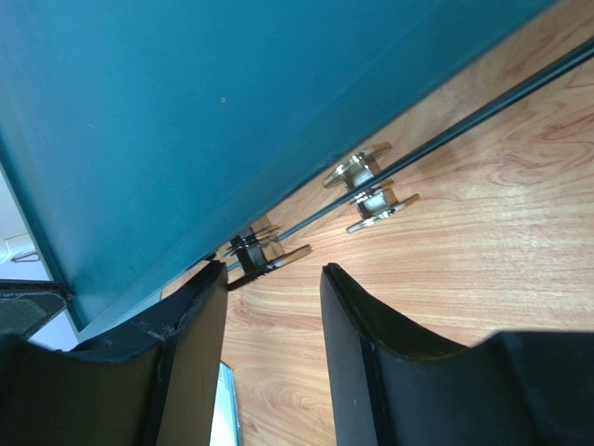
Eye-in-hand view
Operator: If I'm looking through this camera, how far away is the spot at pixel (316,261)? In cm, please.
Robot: 31.2
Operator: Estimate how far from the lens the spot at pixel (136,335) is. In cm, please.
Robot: 7.6
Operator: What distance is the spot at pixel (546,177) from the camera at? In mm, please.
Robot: 189
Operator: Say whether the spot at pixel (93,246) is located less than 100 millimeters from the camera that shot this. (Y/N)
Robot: N
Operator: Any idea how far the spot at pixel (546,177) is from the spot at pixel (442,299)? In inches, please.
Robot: 3.7
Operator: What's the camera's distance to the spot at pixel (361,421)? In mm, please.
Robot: 73
